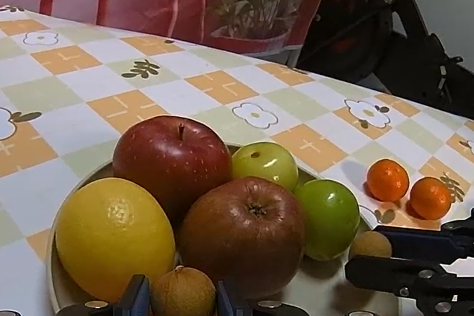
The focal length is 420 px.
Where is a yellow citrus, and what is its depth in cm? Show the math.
Position in the image: (113, 237)
Edge pixels: (61, 261), (163, 212)
Apparent size = √((163 - 61)² + (261 - 212)²) = 113 px
Physical size ≈ 5.3 cm
Distance = focal length · physical size / apparent size = 420 · 5.3 / 113 = 19.7 cm
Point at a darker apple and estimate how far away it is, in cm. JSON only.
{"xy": [242, 237], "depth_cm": 18.9}
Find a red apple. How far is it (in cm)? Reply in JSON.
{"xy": [171, 166], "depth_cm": 21.8}
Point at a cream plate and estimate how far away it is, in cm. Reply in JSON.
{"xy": [52, 262], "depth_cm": 19.3}
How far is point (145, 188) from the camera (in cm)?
22.0
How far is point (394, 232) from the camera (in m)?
0.22
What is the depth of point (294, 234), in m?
0.20
